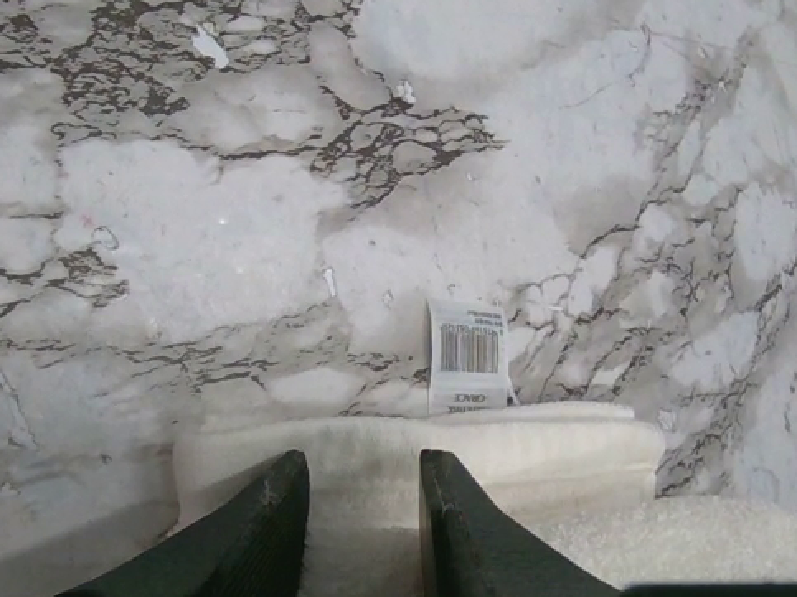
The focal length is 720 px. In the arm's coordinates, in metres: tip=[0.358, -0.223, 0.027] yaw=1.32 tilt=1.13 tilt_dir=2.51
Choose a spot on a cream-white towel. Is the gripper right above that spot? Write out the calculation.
Cream-white towel: at (561, 459)
Going straight down, the gripper lands at: (331, 465)
Gap right in the image ≈ 0.066 m
Gap up in the image ≈ 0.001 m
Image right, in the arm's axes = (cos(yaw), sin(yaw)) = (cos(1.32), sin(1.32)) = (0.248, 0.969)
Image up, in the arm's axes = (-sin(yaw), cos(yaw)) = (-0.969, 0.248)
Move = gap right * image right + gap up * image up = 0.066 * (0.248, 0.969) + 0.001 * (-0.969, 0.248) = (0.015, 0.064) m
Target = tip + move = (0.358, -0.223) + (0.015, 0.064) = (0.373, -0.159) m
Distance to move = sqrt(0.015^2 + 0.064^2) = 0.066 m
Lined up (within 0.02 m)? 0.066 >= 0.02, so no
